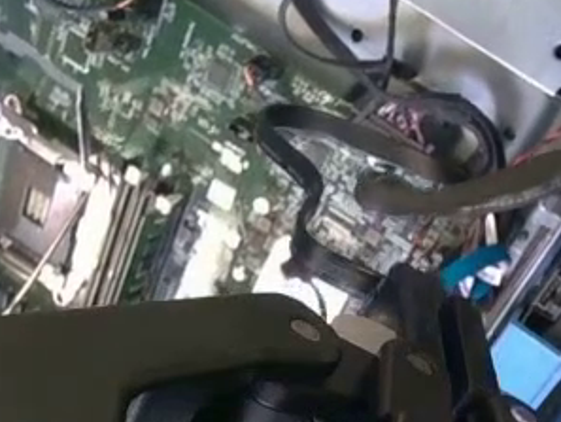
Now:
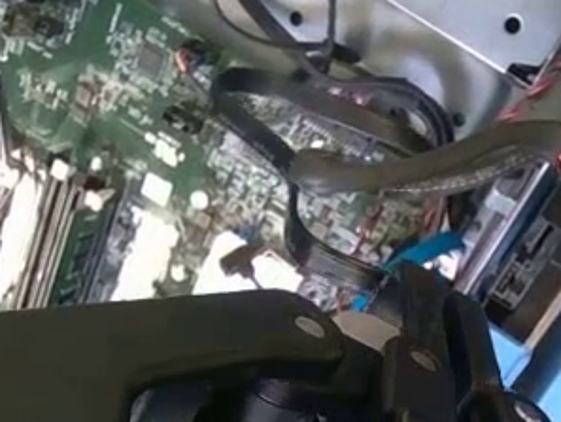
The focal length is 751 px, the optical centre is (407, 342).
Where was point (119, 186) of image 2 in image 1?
[187, 191]
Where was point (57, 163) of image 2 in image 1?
[130, 169]
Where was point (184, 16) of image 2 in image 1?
[252, 33]
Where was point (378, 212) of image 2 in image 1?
[430, 221]
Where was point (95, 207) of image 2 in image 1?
[164, 210]
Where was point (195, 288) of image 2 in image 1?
[253, 288]
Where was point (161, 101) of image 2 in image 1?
[228, 112]
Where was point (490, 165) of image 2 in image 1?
[535, 186]
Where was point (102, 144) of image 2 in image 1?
[173, 152]
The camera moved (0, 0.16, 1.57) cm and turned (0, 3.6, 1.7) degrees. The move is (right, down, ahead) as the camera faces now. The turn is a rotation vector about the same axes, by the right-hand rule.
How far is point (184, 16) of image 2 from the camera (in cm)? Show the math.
Match in image 1: (252, 33)
Lens distortion: small
Without the rotation = (252, 33) rotated by (0, -3.6, -1.7) degrees = (193, 34)
Disparity in y = 34 - 16 = 18 px
Pixels from centre = 34 - 342 = -308 px
Depth = (focal length · move down - pixels from centre · move ahead) / disparity = (751 · 0.16 - (-308) · 1.57) / 18 = (120.16 - (-483.56)) / 18 = 603.72 / 18 = 33.5 cm
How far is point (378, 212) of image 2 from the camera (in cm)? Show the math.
Match in image 1: (430, 221)
Lens distortion: small
Without the rotation = (430, 221) rotated by (0, -3.6, -1.7) degrees = (379, 221)
Disparity in y = 221 - 212 = 9 px, too small to triangulate
Depth by eye ≈ 33.2 cm
